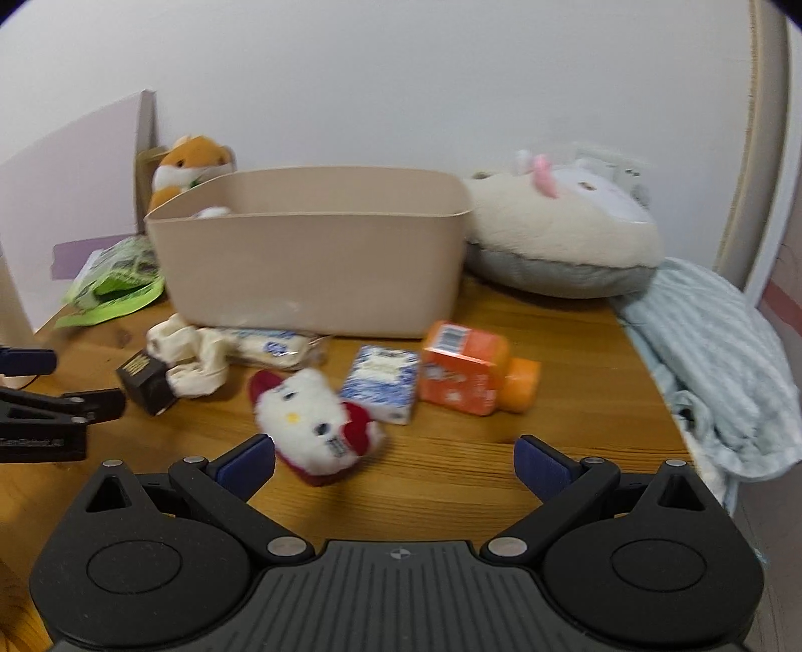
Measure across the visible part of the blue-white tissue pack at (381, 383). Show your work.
Physical size ≈ 4.9 cm
Opposite edges: (345, 378), (416, 389)
Size in pixels = √((416 − 345)² + (389 − 378)²) = 72 px
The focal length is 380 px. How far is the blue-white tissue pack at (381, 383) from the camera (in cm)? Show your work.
Depth = focal length × physical size ÷ size in pixels = 380 × 4.9 ÷ 72 = 25.9 cm
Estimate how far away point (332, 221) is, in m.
0.243
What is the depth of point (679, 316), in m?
0.381
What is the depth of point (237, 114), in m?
0.516
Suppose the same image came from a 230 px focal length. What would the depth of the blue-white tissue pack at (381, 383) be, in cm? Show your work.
Depth = focal length × physical size ÷ size in pixels = 230 × 4.9 ÷ 72 = 15.7 cm
